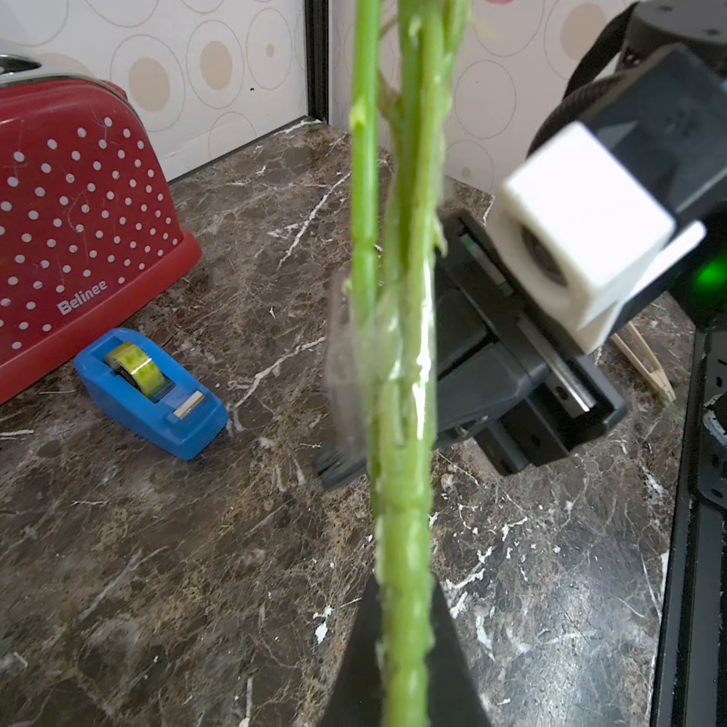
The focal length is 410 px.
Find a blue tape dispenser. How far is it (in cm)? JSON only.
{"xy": [144, 389], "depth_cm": 32.9}
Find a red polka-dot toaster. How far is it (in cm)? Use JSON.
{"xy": [2, 233], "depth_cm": 29.2}
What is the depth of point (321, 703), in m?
0.26
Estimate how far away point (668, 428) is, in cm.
43.2
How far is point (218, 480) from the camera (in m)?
0.34
